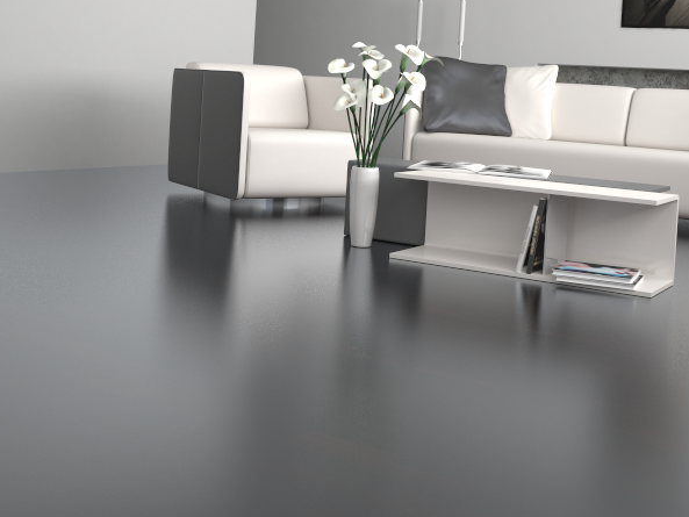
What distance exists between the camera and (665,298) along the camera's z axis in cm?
334

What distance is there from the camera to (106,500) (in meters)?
1.61

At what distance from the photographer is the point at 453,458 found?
6.04 feet

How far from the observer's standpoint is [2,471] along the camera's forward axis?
169 cm

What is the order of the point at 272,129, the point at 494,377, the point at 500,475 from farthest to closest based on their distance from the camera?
the point at 272,129, the point at 494,377, the point at 500,475

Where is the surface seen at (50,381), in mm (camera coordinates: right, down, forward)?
(-593, 243, 2155)

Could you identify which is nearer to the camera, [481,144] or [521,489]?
[521,489]

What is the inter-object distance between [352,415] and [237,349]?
0.51m

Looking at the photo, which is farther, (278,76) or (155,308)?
(278,76)

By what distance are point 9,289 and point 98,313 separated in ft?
1.23

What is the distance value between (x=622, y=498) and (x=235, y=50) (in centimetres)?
623

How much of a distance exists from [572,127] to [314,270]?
9.34 feet

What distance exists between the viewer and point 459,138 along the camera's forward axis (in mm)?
5617

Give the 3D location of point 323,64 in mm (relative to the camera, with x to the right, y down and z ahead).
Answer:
(-190, -1723, 9015)

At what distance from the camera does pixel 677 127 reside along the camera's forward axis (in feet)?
18.2

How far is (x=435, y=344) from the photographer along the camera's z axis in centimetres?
260

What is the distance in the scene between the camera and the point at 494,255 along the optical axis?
390 centimetres

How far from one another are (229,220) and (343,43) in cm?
466

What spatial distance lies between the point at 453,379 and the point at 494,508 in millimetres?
683

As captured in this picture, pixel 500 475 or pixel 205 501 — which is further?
pixel 500 475

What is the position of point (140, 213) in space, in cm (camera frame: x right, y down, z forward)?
(-91, -21, 463)

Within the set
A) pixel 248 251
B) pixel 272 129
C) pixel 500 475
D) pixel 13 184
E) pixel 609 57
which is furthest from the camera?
pixel 609 57

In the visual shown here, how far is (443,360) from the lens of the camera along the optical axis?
246 cm
